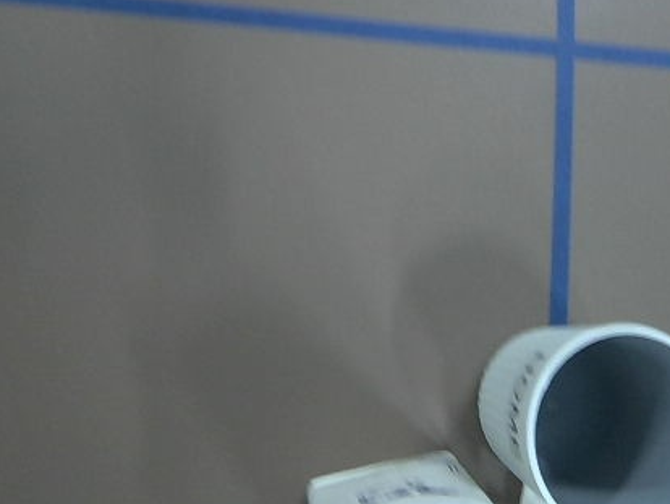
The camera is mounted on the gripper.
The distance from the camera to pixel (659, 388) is 33.2 cm.
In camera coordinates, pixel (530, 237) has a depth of 38.9 cm.
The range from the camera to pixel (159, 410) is 37.4 cm.
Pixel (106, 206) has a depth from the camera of 38.1 cm.
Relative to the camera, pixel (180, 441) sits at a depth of 37.3 cm.
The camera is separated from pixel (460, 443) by 37.8 cm.
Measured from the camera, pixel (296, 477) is 37.4 cm away.
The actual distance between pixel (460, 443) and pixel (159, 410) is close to 14.8 cm.
